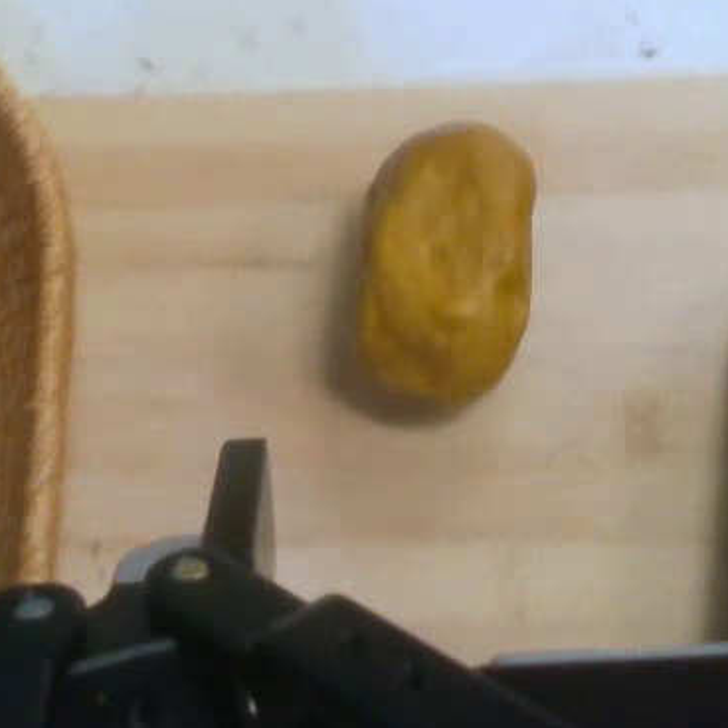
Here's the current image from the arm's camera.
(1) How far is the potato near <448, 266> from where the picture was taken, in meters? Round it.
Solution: 0.38 m
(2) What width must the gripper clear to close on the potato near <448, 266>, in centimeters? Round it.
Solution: 5 cm
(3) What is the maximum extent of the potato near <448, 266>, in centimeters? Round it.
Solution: 10 cm
